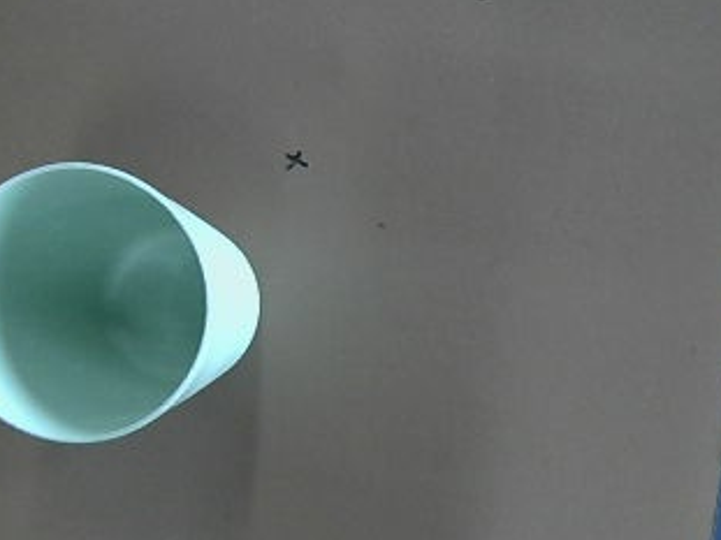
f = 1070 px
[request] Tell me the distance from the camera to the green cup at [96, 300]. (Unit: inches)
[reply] Around 15.0 in
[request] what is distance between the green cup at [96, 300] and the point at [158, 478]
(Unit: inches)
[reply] Around 2.6 in
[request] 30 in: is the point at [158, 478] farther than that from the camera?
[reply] No
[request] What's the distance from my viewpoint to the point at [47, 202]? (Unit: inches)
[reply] Around 12.8 in
